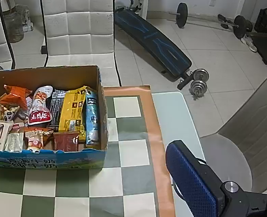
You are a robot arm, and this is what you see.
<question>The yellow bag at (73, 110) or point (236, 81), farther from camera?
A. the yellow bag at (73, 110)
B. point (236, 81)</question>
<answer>B. point (236, 81)</answer>
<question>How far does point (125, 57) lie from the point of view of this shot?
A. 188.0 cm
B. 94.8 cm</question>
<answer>A. 188.0 cm</answer>
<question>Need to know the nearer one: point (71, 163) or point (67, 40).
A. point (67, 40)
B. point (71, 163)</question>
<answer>B. point (71, 163)</answer>
